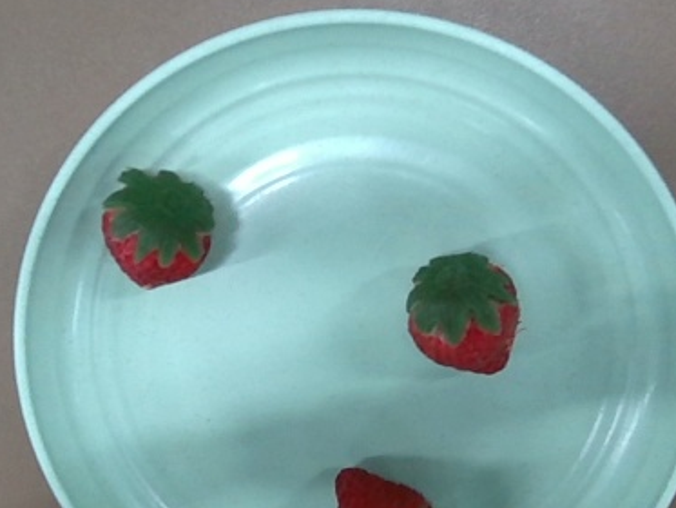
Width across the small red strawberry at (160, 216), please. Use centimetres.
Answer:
2.9
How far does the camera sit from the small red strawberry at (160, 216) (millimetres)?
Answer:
189
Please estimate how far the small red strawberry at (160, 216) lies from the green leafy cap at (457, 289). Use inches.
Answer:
3.3
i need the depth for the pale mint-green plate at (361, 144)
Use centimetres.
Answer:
20.4
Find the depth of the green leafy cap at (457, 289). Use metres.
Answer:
0.194
